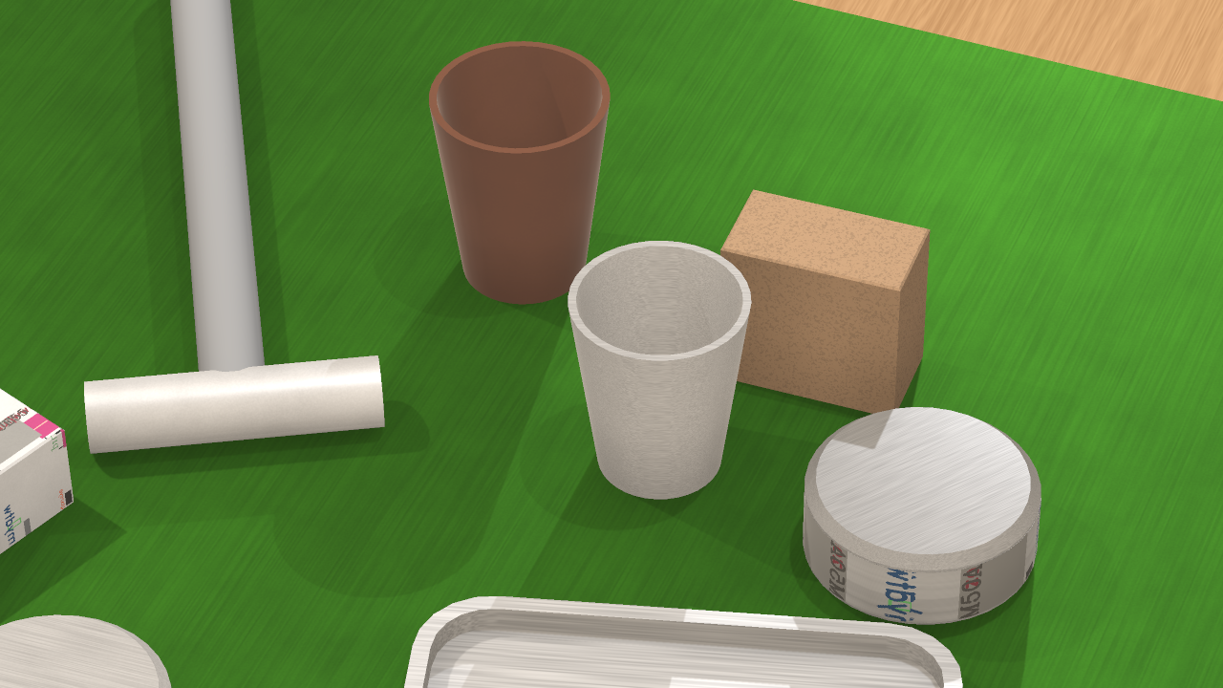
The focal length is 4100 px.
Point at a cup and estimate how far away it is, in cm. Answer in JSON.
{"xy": [521, 163], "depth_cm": 153.7}
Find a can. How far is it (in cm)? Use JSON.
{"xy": [921, 515], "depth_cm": 145.5}
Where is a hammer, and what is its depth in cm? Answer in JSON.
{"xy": [225, 290], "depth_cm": 156.5}
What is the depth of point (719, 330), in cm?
150.8
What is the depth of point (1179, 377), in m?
1.561
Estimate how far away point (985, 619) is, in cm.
146.5
